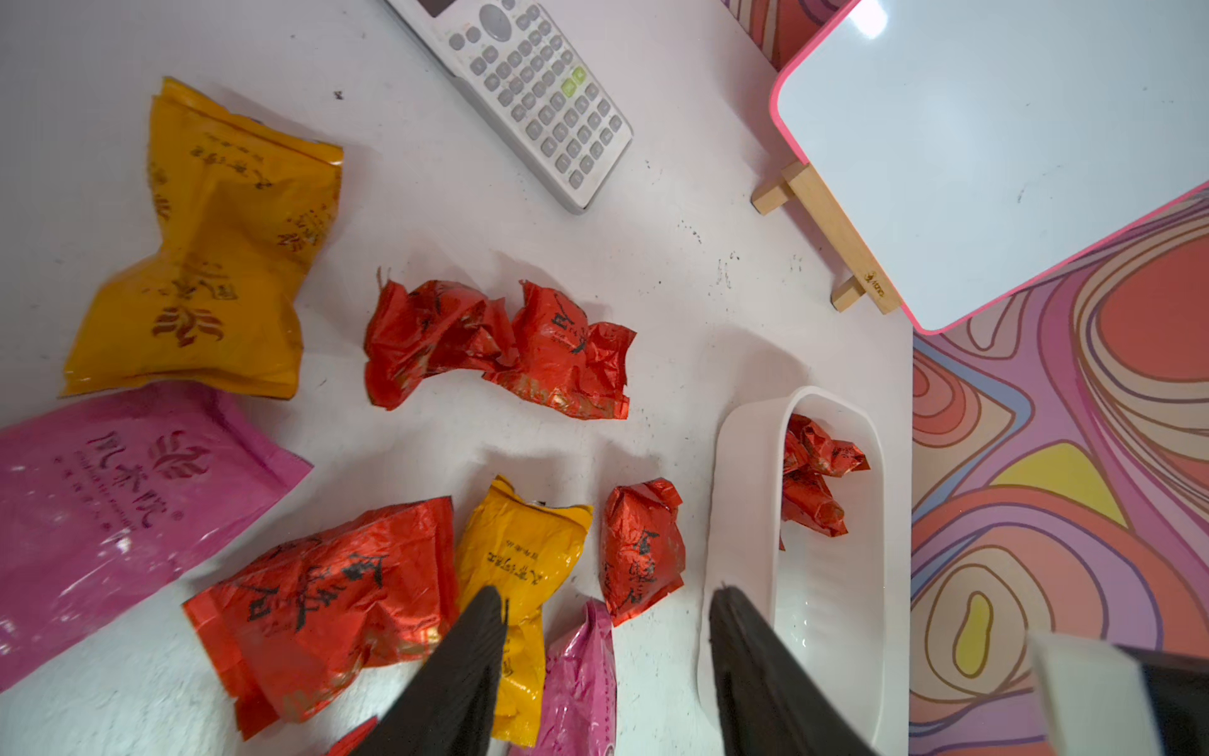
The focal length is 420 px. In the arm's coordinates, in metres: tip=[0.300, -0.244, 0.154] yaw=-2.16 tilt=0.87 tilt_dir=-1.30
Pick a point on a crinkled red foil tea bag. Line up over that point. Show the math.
Crinkled red foil tea bag: at (346, 600)
Spot straight below the gripper: (462, 538)
Error right in the picture ≈ -0.037 m
Error up in the picture ≈ -0.016 m
Picture right, in the arm's axes = (cos(yaw), sin(yaw)) = (cos(-2.16), sin(-2.16)) = (-0.556, -0.831)
Picture up, in the arm's axes = (-sin(yaw), cos(yaw)) = (0.831, -0.556)
Move = error right × picture right + error up × picture up = -0.037 × (-0.556, -0.831) + (-0.016) × (0.831, -0.556) = (0.007, 0.040) m
Goal = tip + move = (0.300, -0.244) + (0.007, 0.040) = (0.307, -0.204) m
Length of the move = √(0.007² + 0.040²) = 0.041 m
Lined up to begin with (within 0.02 m)? 0.041 ≥ 0.02, so no
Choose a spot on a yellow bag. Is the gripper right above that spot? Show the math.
Yellow bag: at (195, 316)
Spot straight below the gripper: (462, 538)
Error right in the picture ≈ -0.085 m
Error up in the picture ≈ 0.071 m
Picture right, in the arm's axes = (cos(yaw), sin(yaw)) = (cos(-2.16), sin(-2.16)) = (-0.556, -0.831)
Picture up, in the arm's axes = (-sin(yaw), cos(yaw)) = (0.831, -0.556)
Move = error right × picture right + error up × picture up = -0.085 × (-0.556, -0.831) + 0.071 × (0.831, -0.556) = (0.106, 0.031) m
Goal = tip + move = (0.300, -0.244) + (0.106, 0.031) = (0.406, -0.213) m
Length of the move = √(0.106² + 0.031²) = 0.110 m
Lined up (within 0.02 m)? 0.110 ≥ 0.02, so no
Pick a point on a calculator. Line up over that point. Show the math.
Calculator: at (514, 67)
Spot straight below the gripper: (462, 538)
Error right in the picture ≈ 0.027 m
Error up in the picture ≈ 0.233 m
Picture right, in the arm's axes = (cos(yaw), sin(yaw)) = (cos(-2.16), sin(-2.16)) = (-0.556, -0.831)
Picture up, in the arm's axes = (-sin(yaw), cos(yaw)) = (0.831, -0.556)
Move = error right × picture right + error up × picture up = 0.027 × (-0.556, -0.831) + 0.233 × (0.831, -0.556) = (0.179, -0.152) m
Goal = tip + move = (0.300, -0.244) + (0.179, -0.152) = (0.479, -0.396) m
Length of the move = √(0.179² + (-0.152)²) = 0.235 m
Lined up to begin with (within 0.02 m)? 0.235 ≥ 0.02, so no
